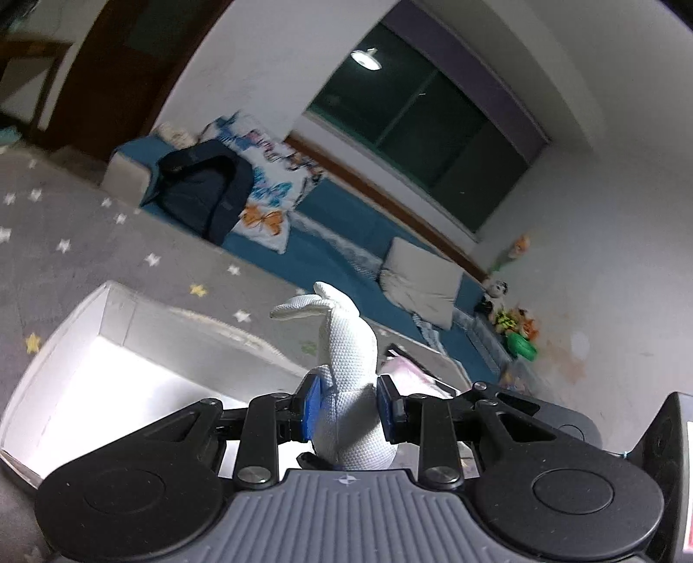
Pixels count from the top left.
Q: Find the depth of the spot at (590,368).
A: 163.2 centimetres
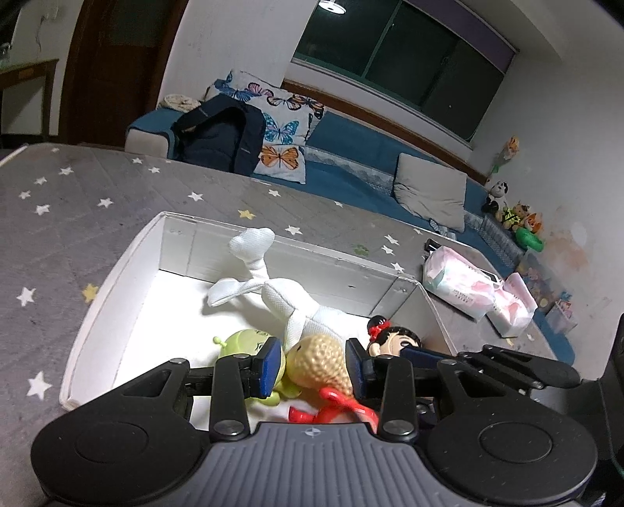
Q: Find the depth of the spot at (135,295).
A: 20.3 centimetres
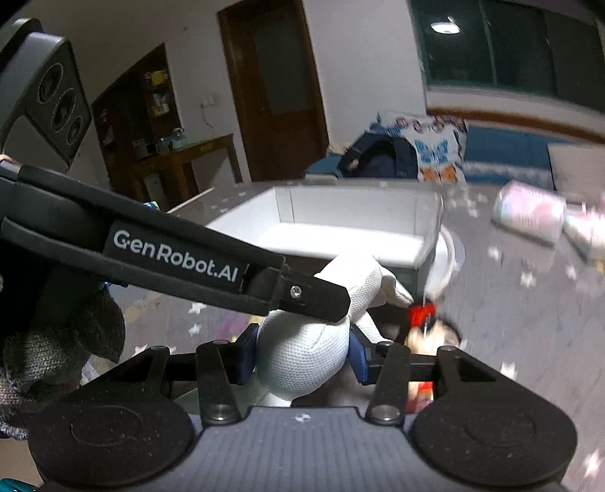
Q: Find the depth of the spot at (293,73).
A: 204.9 centimetres
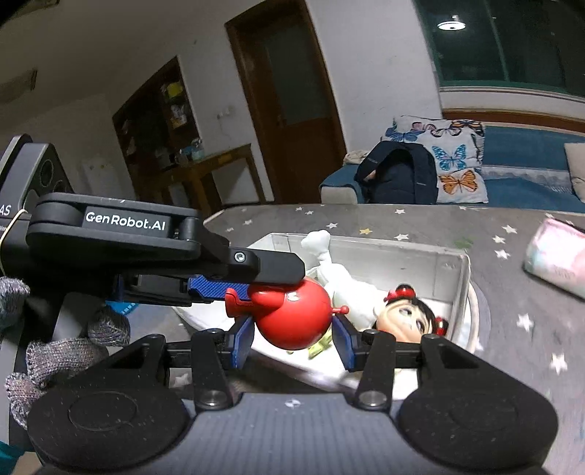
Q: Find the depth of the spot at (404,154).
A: 113.9 centimetres
